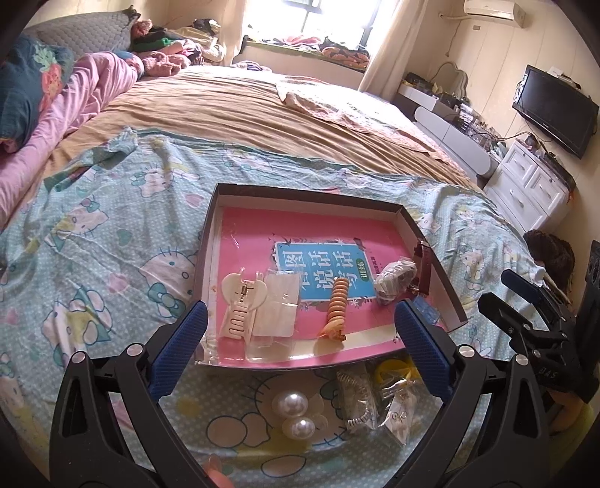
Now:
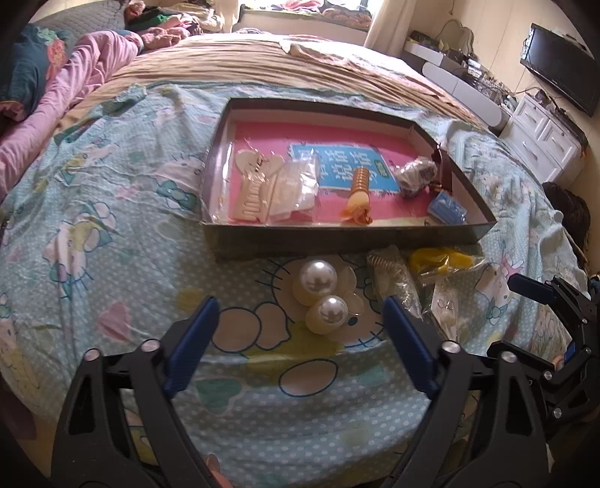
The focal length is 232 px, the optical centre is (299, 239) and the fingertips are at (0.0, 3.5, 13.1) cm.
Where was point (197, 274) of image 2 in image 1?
[192, 385]
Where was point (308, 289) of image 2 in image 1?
[284, 412]
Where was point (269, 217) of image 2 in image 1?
[253, 337]
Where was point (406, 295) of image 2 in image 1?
[365, 411]
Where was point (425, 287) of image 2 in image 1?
[384, 399]
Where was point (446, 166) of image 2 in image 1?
[426, 262]
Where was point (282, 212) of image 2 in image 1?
[265, 335]
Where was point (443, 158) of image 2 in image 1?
[424, 254]
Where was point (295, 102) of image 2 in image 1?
[283, 190]
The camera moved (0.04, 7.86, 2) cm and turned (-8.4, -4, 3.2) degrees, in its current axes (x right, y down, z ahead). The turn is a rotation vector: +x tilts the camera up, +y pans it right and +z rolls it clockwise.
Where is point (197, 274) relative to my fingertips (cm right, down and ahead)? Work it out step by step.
Same point in image 1: (192, 385)
Lens distortion: too large to triangulate
Estimated depth ~ 15.2 cm
Right of the camera ~ -7.3 cm
Down from the camera ~ 2.5 cm
Offset = (right, down, depth) - fingertips = (-7.3, 2.5, 15.2) - (0.0, 3.5, 13.1) = (-7.3, -1.0, 2.1) cm
Is that point where the fingertips would close? no
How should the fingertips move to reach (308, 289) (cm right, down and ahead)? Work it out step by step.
Same point in image 1: (284, 412)
Lens distortion: too large to triangulate
Estimated depth ~ 13.2 cm
Right of the camera = (x - centre x) * depth / focal length = (308 - 299) * 13.2 / 232 = 0.5 cm
Down from the camera = (y - centre y) * depth / focal length = (289 - 239) * 13.2 / 232 = 2.8 cm
Offset = (right, down, depth) - fingertips = (0.5, 2.8, 13.2) - (0.0, 3.5, 13.1) = (0.5, -0.7, 0.1) cm
Is that point where the fingertips would close? yes
